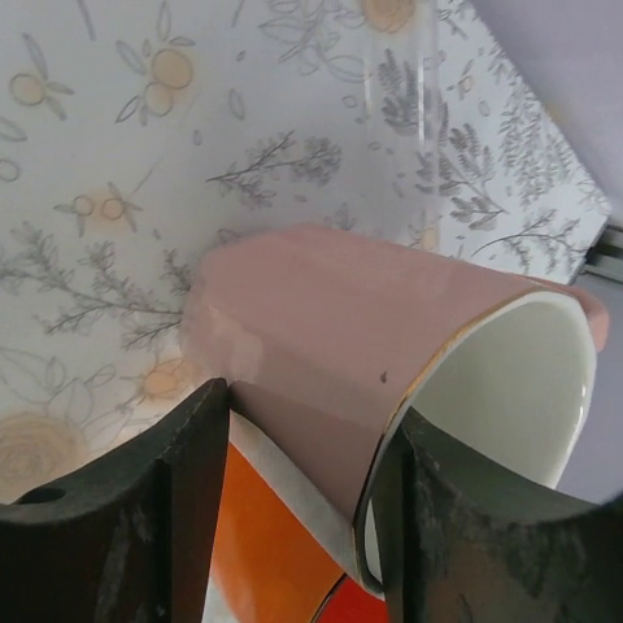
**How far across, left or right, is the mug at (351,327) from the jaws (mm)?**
right: 13

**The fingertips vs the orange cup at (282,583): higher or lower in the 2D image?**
Higher

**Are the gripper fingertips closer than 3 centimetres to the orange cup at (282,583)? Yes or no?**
No

